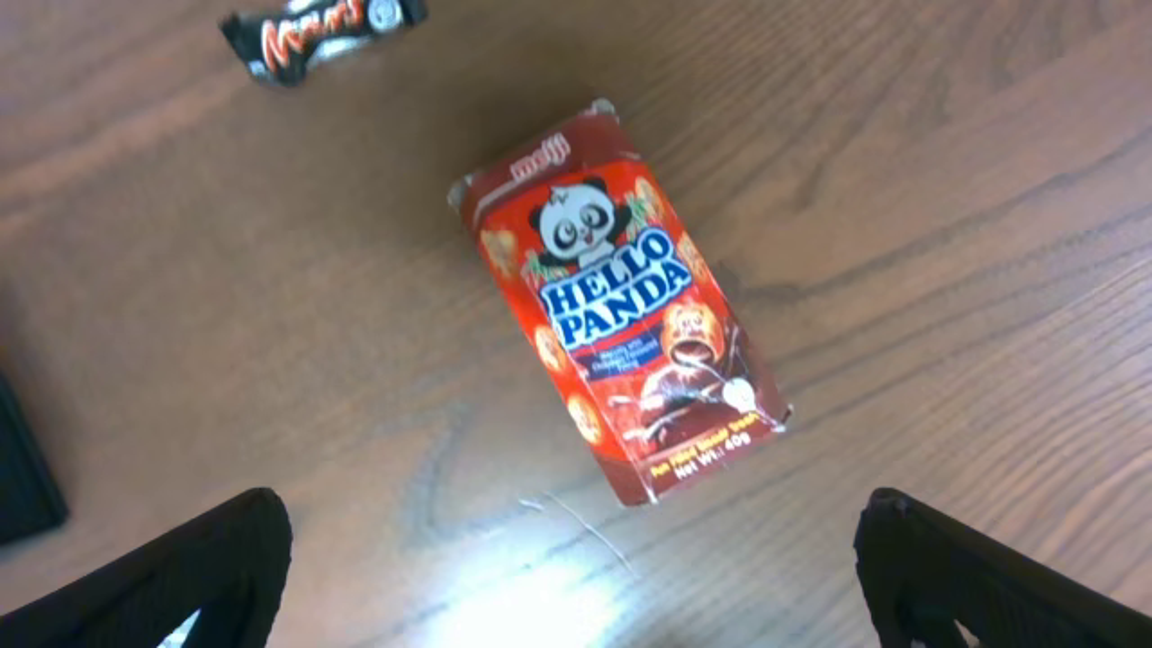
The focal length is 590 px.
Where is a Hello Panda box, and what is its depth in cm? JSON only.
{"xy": [634, 332], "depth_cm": 21.7}
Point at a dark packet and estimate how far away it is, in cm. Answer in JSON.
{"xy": [290, 38], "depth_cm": 24.9}
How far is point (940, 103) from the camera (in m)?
0.266
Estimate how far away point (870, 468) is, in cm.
25.4
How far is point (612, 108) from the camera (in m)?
0.242
